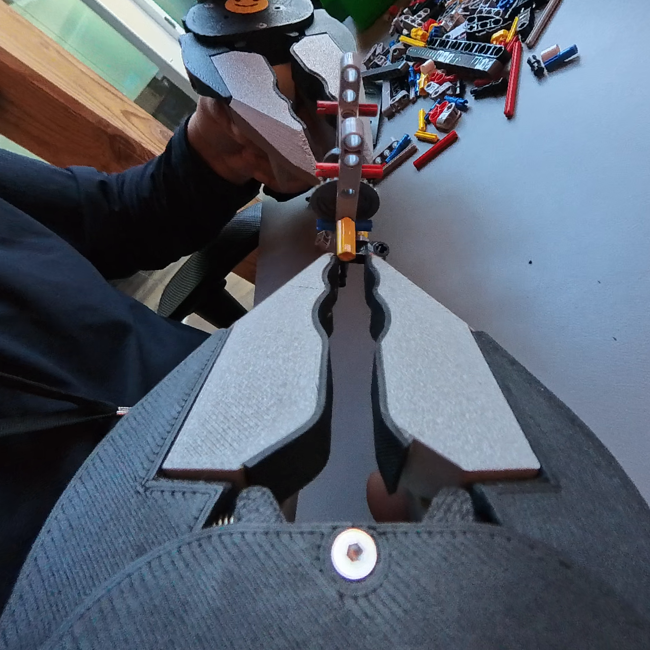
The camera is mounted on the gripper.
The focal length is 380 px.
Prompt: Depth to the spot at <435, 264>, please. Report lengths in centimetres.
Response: 19.0cm

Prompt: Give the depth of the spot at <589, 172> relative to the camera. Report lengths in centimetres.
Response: 14.7cm

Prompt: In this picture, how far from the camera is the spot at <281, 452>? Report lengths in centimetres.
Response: 7.0cm

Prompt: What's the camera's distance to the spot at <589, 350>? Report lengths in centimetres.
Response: 12.3cm

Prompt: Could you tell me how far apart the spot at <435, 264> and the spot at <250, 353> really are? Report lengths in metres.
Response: 0.130m

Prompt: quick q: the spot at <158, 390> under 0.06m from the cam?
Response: no

